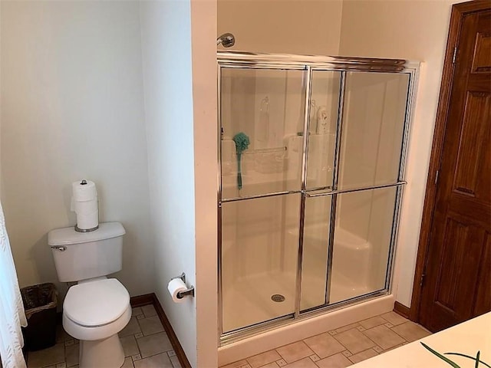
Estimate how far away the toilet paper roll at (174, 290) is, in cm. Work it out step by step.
Edge pixels: (172, 278), (183, 300)
Actual size ≈ 12.2 cm
Size in the image = √((183 - 172)² + (300 - 278)²) = 25 px
Focal length ≈ 390 px
Distance = focal length × actual size / size in the image = 390 × 12.2 / 25 = 190.3 cm
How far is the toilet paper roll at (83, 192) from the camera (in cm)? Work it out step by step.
Edge pixels: (72, 191), (97, 191)
Actual size ≈ 15.2 cm
Size in the image = 97 - 72 = 25 px
Distance = focal length × actual size / size in the image = 390 × 15.2 / 25 = 237.1 cm
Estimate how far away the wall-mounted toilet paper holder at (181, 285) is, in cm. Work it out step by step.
Edge pixels: (181, 273), (194, 296)
Actual size ≈ 13.4 cm
Size in the image = √((194 - 181)² + (296 - 273)²) = 26 px
Distance = focal length × actual size / size in the image = 390 × 13.4 / 26 = 201.0 cm
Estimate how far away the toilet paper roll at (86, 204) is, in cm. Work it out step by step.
Edge pixels: (70, 207), (98, 206)
Actual size ≈ 16.8 cm
Size in the image = √((98 - 70)² + (207 - 206)²) = 28 px
Distance = focal length × actual size / size in the image = 390 × 16.8 / 28 = 234.0 cm
